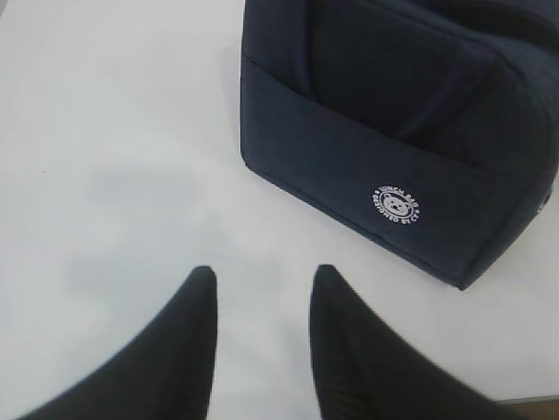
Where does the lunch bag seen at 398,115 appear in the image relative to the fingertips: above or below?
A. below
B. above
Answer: B. above
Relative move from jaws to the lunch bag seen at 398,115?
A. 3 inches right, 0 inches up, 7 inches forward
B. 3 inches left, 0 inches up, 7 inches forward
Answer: A. 3 inches right, 0 inches up, 7 inches forward
